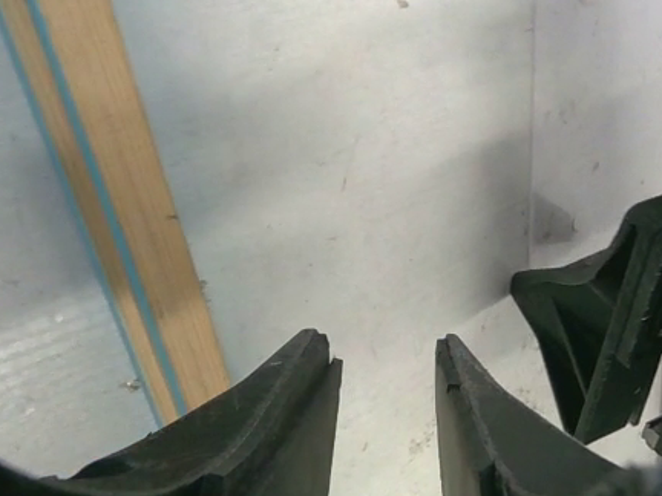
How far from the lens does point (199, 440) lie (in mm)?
86

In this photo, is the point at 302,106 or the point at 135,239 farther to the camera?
the point at 302,106

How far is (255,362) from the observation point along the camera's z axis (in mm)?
218

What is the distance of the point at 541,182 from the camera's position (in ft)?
0.907

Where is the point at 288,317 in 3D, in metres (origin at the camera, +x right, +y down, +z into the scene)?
(-0.013, 0.023, 0.222)

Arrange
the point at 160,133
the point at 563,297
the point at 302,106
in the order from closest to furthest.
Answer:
1. the point at 160,133
2. the point at 302,106
3. the point at 563,297

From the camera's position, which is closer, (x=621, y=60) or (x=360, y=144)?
(x=360, y=144)

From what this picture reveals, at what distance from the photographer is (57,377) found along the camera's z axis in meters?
0.185

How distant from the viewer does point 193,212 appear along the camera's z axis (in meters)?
0.194

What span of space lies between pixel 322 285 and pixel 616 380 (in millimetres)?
102

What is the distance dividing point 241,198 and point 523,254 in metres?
0.137

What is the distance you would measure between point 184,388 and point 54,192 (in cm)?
6.1

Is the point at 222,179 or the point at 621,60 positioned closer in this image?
the point at 222,179

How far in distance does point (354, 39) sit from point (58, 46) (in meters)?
0.091

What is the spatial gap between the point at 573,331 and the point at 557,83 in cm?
10.3

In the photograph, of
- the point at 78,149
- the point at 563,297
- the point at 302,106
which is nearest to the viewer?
the point at 78,149

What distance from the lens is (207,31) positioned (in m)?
0.183

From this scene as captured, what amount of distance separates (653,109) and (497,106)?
11.2cm

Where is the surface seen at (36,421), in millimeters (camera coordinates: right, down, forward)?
(-78, 47, 184)

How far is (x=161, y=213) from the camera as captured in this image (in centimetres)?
16.8

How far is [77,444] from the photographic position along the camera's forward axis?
192 mm

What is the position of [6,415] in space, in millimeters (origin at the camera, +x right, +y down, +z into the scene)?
(-83, 44, 180)

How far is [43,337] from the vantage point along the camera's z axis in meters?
0.180
